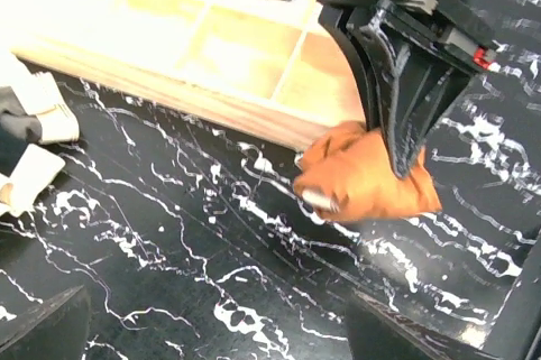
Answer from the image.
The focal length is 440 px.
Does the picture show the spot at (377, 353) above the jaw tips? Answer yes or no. no
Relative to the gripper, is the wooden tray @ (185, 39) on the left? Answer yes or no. yes
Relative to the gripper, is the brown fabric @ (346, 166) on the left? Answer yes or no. no
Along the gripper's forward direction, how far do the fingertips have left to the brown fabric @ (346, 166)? roughly 14.3 cm
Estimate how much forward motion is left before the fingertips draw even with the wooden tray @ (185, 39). roughly 38.9 cm
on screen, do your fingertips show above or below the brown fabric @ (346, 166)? below
